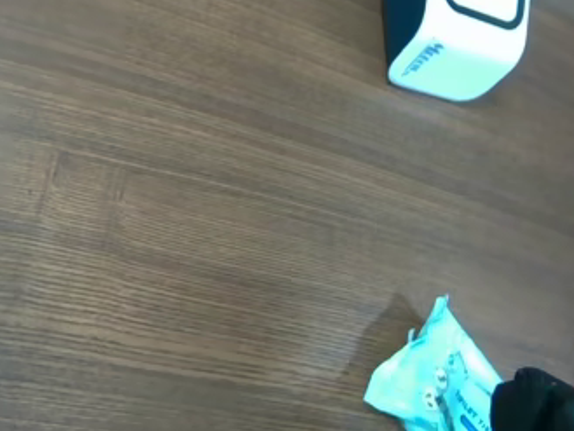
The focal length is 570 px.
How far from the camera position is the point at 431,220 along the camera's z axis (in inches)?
15.78

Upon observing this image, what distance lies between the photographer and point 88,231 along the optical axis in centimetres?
28.7

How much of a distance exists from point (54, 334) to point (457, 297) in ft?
0.840

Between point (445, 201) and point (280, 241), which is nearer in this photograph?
point (280, 241)

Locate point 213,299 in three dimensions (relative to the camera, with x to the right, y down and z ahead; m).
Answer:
(-0.040, 0.045, 0.308)

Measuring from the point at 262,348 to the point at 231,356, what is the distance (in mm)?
19

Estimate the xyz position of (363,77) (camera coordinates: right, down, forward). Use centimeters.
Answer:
(5.5, -10.1, 41.5)

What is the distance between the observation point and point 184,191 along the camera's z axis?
1.050 feet

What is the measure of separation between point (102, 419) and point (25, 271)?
8.0 cm

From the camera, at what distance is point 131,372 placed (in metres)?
0.276

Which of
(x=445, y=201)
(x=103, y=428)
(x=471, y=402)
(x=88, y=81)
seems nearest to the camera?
(x=103, y=428)

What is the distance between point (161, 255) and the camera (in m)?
0.302

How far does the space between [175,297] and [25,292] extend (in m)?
0.075

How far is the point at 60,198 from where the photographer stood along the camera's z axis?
28.6cm

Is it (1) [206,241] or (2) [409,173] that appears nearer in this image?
(1) [206,241]

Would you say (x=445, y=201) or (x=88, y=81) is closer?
(x=88, y=81)

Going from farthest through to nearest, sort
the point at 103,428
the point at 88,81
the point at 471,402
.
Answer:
the point at 471,402, the point at 88,81, the point at 103,428

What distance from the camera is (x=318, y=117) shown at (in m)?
0.383

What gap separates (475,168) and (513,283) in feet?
0.289

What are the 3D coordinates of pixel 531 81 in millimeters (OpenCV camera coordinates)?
(212, -118, 508)

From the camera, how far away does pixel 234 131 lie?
1.144 ft

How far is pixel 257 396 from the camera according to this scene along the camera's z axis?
0.302 metres

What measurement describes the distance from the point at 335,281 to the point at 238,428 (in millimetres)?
104
